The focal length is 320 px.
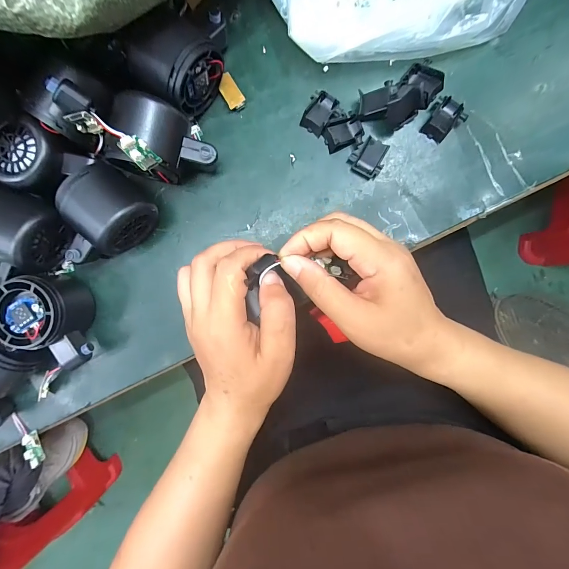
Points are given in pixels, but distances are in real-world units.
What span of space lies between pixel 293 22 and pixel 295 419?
348 millimetres

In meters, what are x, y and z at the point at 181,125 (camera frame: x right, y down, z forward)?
(-0.081, -0.126, 0.251)

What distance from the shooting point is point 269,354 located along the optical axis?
0.687 feet

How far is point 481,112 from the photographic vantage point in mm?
270

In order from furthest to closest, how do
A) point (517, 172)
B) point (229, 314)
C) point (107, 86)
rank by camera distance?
1. point (517, 172)
2. point (107, 86)
3. point (229, 314)

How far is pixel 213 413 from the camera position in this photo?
0.788 ft

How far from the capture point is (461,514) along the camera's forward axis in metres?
0.157

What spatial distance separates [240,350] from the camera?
0.208 meters

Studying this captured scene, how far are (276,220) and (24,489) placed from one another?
0.803m

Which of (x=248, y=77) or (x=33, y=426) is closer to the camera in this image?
(x=248, y=77)

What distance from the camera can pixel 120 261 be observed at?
291 millimetres

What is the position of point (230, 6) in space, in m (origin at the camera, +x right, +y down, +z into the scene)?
(-0.047, -0.239, 0.272)

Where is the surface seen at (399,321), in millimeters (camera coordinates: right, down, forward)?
(72, 23, 197)

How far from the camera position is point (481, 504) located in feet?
0.521

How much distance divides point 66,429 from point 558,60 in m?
1.241

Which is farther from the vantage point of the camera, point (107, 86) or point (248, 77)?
point (248, 77)

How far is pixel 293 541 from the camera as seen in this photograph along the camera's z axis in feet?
0.549

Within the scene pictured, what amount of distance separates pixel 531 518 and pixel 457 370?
0.084 meters

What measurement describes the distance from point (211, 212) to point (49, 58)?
15.1 cm

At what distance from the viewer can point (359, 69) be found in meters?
0.275

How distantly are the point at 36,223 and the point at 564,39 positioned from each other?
457 mm

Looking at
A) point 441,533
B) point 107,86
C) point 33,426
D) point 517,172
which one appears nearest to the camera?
point 441,533

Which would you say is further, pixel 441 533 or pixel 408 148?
pixel 408 148
